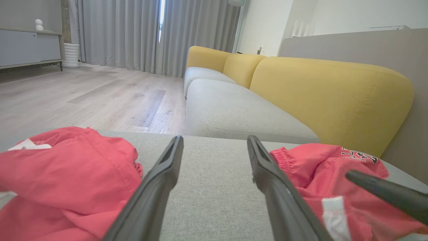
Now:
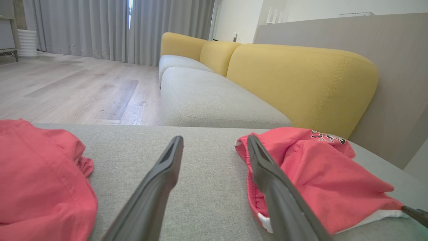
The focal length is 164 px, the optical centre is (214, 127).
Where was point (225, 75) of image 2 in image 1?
[248, 87]
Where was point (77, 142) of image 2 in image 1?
[134, 149]
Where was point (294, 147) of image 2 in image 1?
[324, 164]
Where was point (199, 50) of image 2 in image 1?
[223, 62]
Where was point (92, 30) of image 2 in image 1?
[126, 44]
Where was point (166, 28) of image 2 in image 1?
[192, 41]
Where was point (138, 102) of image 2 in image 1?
[165, 111]
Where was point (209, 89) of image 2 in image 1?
[234, 101]
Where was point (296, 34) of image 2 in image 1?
[323, 47]
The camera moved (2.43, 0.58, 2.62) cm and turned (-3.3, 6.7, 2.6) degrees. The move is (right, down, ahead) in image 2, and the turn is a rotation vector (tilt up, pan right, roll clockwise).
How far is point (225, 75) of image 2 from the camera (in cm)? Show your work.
In image 1: (248, 87)
Lens distortion: small
With the camera's turn undone = (248, 87) rotated by (3.3, -6.7, -2.6) degrees = (227, 77)
Shift in x = 227 - 225 = 2 px, too small to triangulate
Estimated depth ≈ 170.3 cm
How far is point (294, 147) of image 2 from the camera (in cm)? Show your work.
In image 1: (324, 164)
Lens distortion: small
With the camera's turn undone = (324, 164) rotated by (3.3, -6.7, -2.6) degrees = (298, 148)
Shift in x = 298 - 294 = 4 px, too small to triangulate
Estimated depth ≈ 28.3 cm
